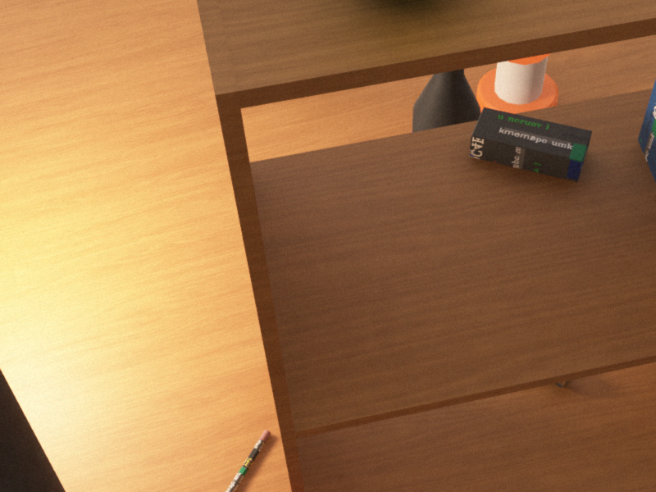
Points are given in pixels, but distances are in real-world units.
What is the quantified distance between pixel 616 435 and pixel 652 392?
0.069 meters

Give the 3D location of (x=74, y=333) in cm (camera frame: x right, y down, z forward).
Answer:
(-30.2, 10.4, 107.2)

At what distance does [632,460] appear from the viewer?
923 millimetres

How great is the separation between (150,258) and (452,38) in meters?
0.797

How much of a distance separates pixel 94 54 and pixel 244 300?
55.1 cm

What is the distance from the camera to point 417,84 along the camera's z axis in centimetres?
132.4

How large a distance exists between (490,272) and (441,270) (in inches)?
1.50

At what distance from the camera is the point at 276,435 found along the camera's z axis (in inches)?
38.29

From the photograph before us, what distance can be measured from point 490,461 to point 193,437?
0.318m

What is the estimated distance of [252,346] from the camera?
3.435 feet

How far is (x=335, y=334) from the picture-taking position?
67.1 centimetres

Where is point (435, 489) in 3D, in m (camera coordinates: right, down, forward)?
(0.109, 0.247, 0.915)

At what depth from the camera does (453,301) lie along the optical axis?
2.249 feet

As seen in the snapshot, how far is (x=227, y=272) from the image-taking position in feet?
3.669

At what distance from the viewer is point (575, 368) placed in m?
0.643

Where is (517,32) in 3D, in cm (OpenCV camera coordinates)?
(8.4, -9.5, 40.0)

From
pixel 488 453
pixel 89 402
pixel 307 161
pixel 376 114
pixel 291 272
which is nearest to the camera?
pixel 291 272

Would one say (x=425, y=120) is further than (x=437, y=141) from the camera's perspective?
Yes

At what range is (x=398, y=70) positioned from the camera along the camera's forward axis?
0.395 metres

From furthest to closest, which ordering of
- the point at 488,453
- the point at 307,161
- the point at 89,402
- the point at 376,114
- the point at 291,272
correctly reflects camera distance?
the point at 376,114 > the point at 89,402 > the point at 488,453 > the point at 307,161 > the point at 291,272

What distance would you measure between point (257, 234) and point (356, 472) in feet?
1.755

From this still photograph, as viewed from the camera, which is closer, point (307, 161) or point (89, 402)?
point (307, 161)

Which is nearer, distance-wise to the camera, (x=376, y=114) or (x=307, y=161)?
(x=307, y=161)
